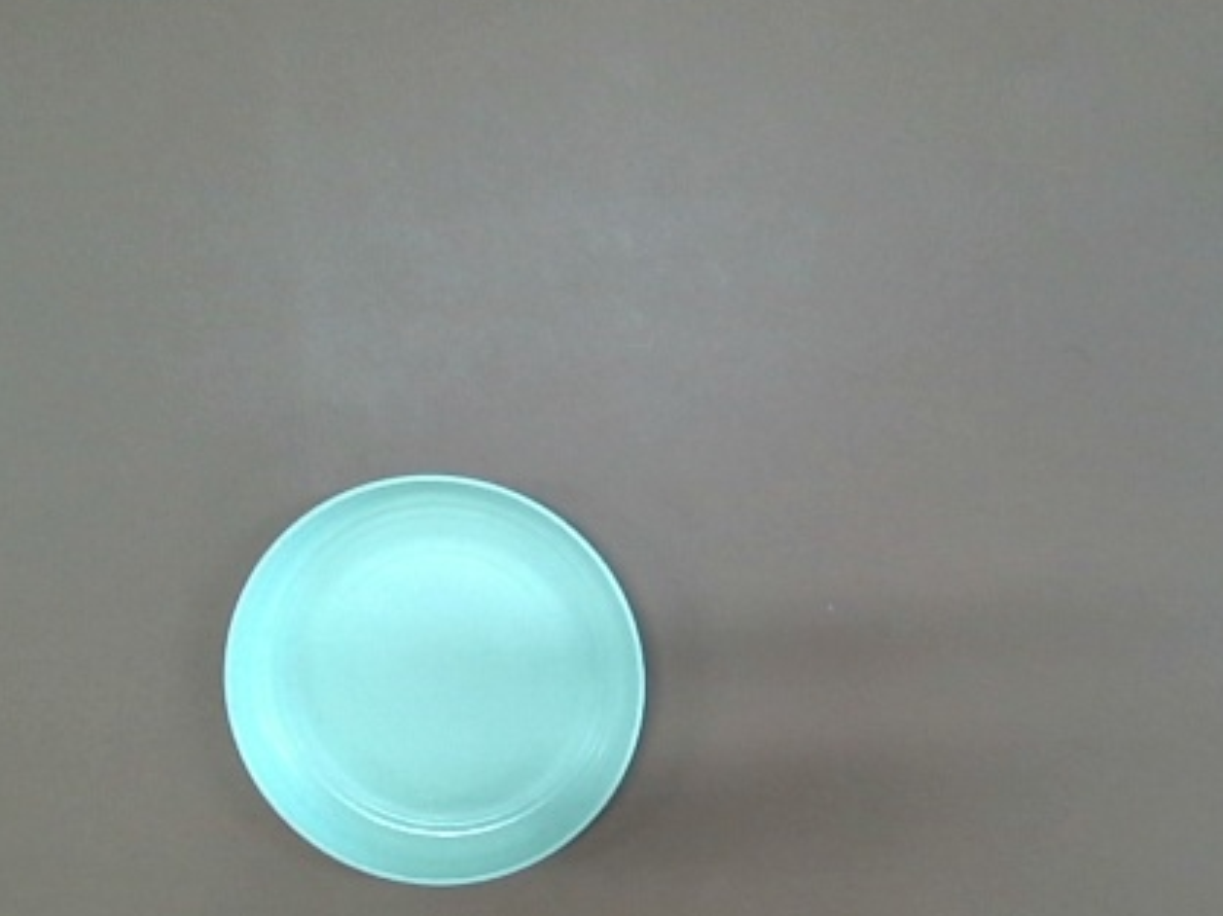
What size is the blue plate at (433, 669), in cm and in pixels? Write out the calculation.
Physical size ≈ 19.8 cm
Edges: (226, 679), (643, 679)
Apparent size = 643 - 226 = 417 px
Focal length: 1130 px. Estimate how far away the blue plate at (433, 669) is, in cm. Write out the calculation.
Distance = focal length · physical size / apparent size = 1130 · 19.8 / 417 = 53.7 cm
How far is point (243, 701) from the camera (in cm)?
53.7
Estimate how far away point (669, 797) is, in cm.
56.5
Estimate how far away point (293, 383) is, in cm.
53.5
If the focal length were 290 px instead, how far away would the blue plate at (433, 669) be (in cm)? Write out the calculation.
Distance = focal length · physical size / apparent size = 290 · 19.8 / 417 = 13.8 cm
